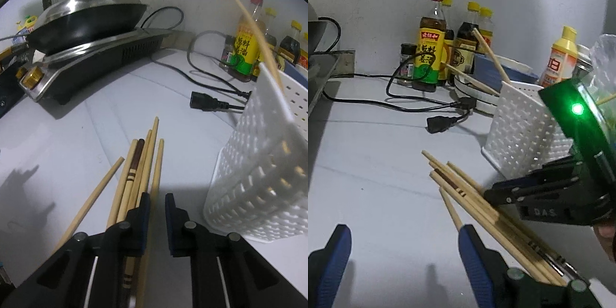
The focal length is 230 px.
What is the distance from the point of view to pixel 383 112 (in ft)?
1.294

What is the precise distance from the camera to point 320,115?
1.111 ft

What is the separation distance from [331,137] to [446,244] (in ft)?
0.742

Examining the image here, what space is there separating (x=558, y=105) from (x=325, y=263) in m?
0.165

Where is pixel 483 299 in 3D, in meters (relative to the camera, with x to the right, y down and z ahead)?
(0.011, 0.054, 0.074)

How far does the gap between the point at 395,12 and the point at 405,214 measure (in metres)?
0.532

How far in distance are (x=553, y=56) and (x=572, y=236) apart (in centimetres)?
31.1

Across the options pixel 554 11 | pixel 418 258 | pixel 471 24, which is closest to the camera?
pixel 418 258

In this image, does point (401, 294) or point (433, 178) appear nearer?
point (401, 294)

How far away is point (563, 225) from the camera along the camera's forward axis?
26.6cm

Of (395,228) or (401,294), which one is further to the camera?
(395,228)

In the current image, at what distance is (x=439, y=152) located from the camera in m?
0.327

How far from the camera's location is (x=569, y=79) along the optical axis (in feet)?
0.458

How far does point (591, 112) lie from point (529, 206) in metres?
0.085

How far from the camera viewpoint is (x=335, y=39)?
0.472m

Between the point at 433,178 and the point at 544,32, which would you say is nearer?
the point at 433,178

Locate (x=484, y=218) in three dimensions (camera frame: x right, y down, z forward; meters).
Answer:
(0.026, 0.068, 0.238)

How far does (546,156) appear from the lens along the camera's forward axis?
0.279 meters

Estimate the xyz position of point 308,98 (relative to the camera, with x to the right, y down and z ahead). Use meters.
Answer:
(-0.169, -0.068, 0.210)

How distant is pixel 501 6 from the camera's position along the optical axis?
595mm

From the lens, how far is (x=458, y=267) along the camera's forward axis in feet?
0.601

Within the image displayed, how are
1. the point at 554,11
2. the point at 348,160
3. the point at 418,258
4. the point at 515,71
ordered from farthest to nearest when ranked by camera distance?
the point at 554,11
the point at 515,71
the point at 348,160
the point at 418,258

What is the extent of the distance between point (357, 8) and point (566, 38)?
0.489m
